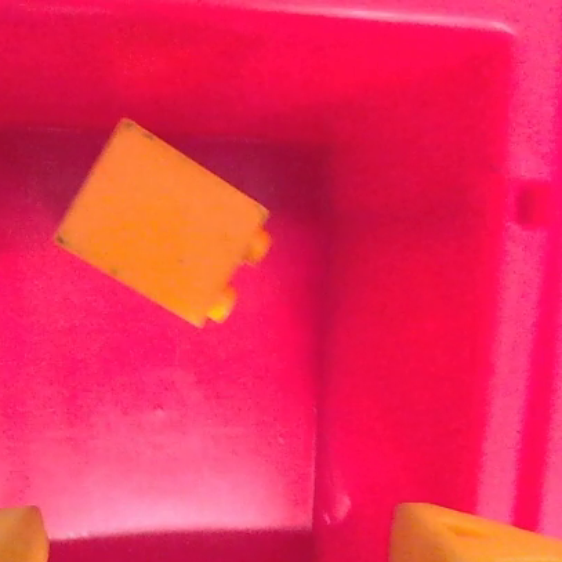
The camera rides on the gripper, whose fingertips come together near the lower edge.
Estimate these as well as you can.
Q1. In this wrist-cam shot, is the orange brick at 159,221 on the left or the right side of the fingers?
A. right
B. left
A1. B

Q2. Distance from the jaw tips to the orange brick at 159,221 along the approach axis?
A. 8.7 centimetres
B. 5.1 centimetres
A2. B

